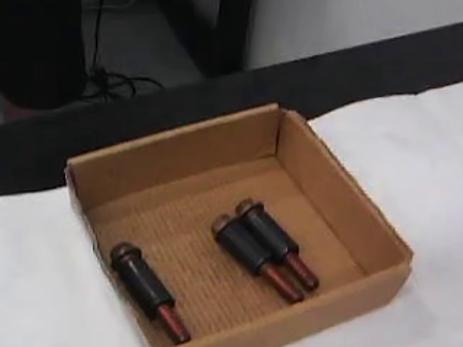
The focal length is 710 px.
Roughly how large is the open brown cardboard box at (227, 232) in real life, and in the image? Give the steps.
Physical size ≈ 16.3 cm
Opposite edges: (109, 280), (355, 181)
Apparent size = √((355 - 109)² + (280 - 181)²) = 265 px
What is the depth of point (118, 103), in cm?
53.6
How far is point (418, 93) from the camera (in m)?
0.57
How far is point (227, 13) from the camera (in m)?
1.59
